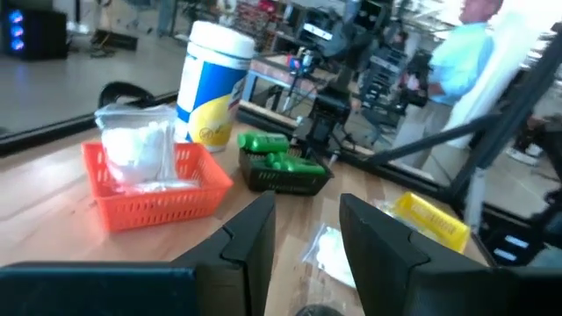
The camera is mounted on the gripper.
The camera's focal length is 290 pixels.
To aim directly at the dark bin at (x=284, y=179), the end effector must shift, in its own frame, down.
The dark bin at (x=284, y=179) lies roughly 35.3 centimeters from the fingertips.
